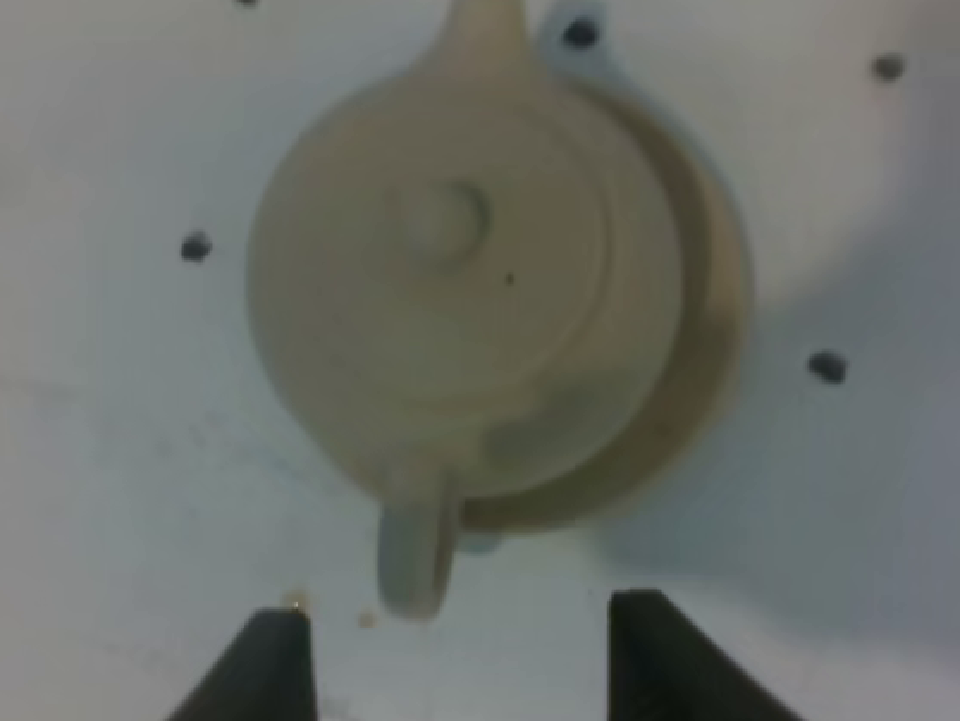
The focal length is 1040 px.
Query: So if I just push forward from here, do I pass within 0.4in of the teapot seen at (461, 277)? Reply YES or NO.
Result: NO
Query: how far in front of the tool tip is the teapot seen at (461, 277), along the approach
Report lengths in inches. Number only.
Result: 3.0
